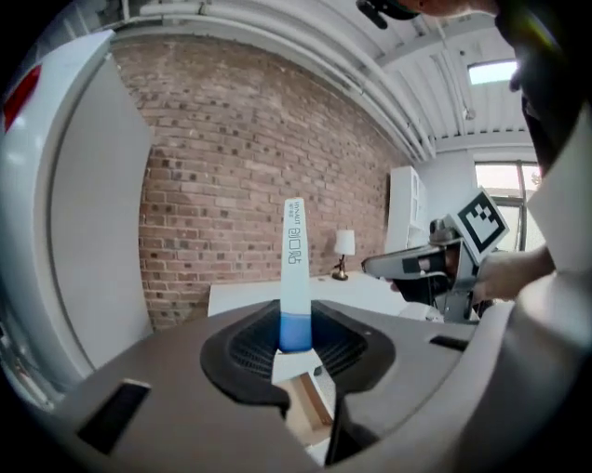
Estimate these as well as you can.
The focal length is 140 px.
Who's farther from the camera here, the spot at pixel x=258, y=239 or the spot at pixel x=359, y=243? the spot at pixel x=359, y=243
Who's farther from the camera here, the spot at pixel x=290, y=263 or the spot at pixel x=328, y=293? the spot at pixel x=328, y=293
Who's farther from the camera here, the spot at pixel x=396, y=175 or the spot at pixel x=204, y=281? the spot at pixel x=396, y=175
Would you say the spot at pixel x=216, y=247 sits under 36 centimeters away from the camera? Yes or no? no
What's the distance between the spot at pixel x=328, y=293 and the spot at pixel x=359, y=243 in centimetres? 69.5 centimeters
I'd like to know the distance between the spot at pixel x=204, y=281 and the spot at pixel x=290, y=263. Give it in centimetres. 84.3 centimeters
